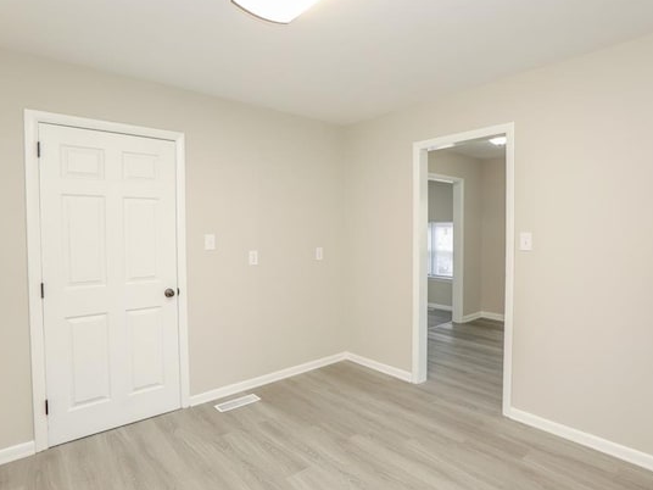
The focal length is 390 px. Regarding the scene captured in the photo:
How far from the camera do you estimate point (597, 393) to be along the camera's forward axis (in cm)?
237

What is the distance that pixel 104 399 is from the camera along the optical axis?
275 centimetres

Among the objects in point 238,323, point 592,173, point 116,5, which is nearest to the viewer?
point 116,5

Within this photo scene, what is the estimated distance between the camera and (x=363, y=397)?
323 cm

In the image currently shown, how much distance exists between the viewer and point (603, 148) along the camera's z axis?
7.53ft

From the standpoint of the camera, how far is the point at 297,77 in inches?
109

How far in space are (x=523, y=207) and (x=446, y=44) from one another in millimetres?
1228

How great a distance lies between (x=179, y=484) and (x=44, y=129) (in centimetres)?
230

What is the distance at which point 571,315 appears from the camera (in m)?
2.47

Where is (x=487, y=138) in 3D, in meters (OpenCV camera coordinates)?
(1.23, -0.81, 2.89)

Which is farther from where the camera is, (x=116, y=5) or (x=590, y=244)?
(x=590, y=244)

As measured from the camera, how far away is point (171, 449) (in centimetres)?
251

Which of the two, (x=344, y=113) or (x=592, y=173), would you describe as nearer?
(x=592, y=173)

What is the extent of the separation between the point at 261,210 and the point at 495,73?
2148mm

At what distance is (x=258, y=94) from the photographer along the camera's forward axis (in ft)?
10.3

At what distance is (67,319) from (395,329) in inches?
103

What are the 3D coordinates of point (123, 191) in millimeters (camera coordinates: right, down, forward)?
(-1434, -376, 2785)

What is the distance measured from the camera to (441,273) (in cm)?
714

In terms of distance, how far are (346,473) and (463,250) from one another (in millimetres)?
4230

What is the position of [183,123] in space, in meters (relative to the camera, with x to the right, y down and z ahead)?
(-1.10, -0.94, 3.02)

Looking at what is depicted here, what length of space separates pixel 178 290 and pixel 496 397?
271 cm

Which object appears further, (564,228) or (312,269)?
(312,269)

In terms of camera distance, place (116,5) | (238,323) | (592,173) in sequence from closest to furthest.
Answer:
(116,5) < (592,173) < (238,323)
